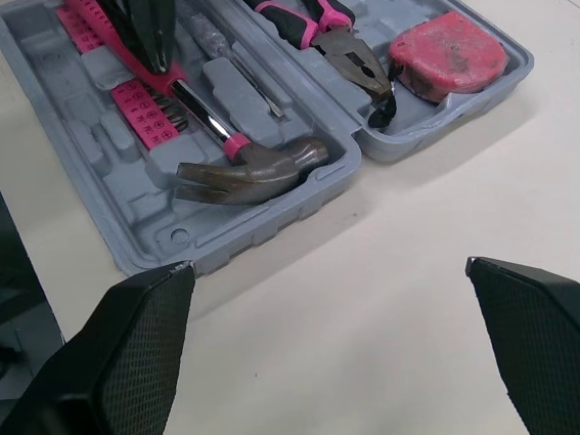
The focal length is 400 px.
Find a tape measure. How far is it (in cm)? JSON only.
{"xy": [447, 53], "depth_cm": 22.7}
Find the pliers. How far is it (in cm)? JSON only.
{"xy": [320, 27], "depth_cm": 24.6}
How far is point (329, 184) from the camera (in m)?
0.185
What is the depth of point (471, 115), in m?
0.230
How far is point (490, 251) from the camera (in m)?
0.188
